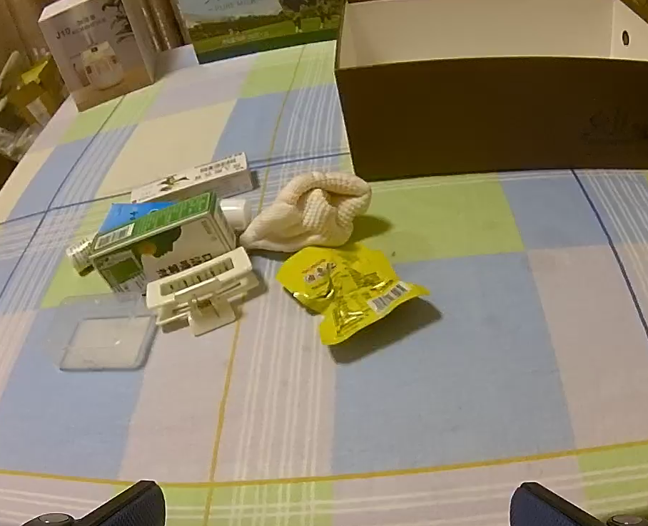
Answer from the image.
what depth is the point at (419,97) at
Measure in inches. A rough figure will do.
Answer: Roughly 17 inches from the viewpoint.
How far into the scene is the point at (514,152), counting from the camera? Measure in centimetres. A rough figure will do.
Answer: Roughly 46 centimetres.
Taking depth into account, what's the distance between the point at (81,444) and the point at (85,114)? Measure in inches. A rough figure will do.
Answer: Somewhere around 25 inches.
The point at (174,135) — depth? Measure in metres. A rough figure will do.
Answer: 0.66 metres.
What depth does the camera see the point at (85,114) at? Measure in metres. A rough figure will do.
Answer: 0.79 metres.
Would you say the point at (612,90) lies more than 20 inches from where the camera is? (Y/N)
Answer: N
